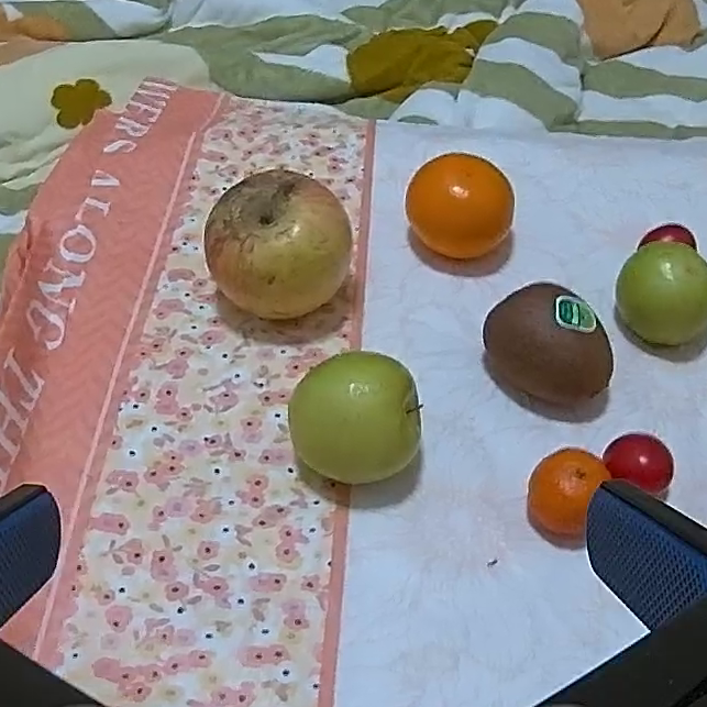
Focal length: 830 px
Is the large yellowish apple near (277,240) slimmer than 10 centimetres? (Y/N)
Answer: Y
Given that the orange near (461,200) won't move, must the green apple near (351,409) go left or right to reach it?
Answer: right
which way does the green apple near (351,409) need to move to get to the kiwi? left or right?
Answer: right
